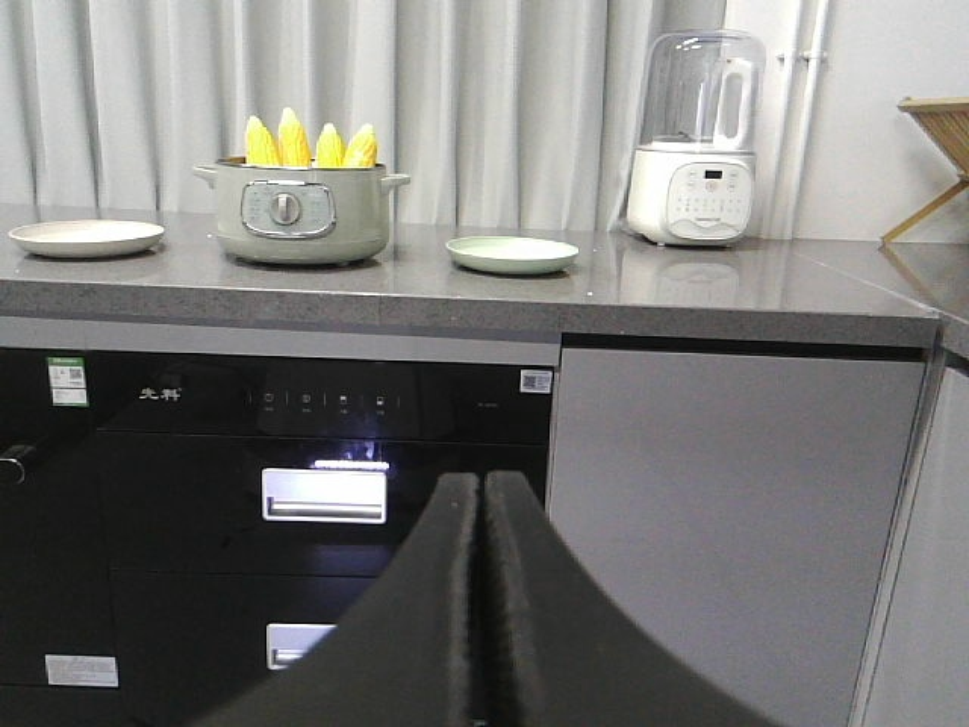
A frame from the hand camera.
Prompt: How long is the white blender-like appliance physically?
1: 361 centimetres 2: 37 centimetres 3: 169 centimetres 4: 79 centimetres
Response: 2

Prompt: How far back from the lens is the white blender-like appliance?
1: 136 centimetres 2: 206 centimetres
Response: 1

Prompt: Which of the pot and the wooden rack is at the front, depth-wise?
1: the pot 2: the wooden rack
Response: 1

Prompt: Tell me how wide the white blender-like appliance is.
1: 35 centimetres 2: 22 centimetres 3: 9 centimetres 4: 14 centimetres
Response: 2

